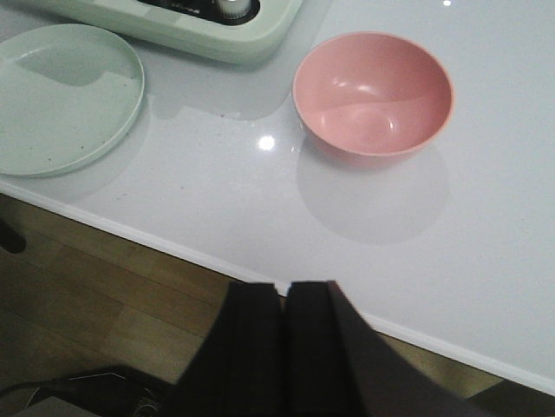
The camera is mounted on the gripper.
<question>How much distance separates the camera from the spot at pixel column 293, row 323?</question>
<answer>3.7 inches</answer>
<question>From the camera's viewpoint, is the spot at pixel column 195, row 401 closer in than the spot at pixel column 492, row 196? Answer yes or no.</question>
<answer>Yes</answer>
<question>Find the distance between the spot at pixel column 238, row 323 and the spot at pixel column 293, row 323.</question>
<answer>0.5 inches</answer>
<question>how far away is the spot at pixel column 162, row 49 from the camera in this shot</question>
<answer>18.2 inches</answer>
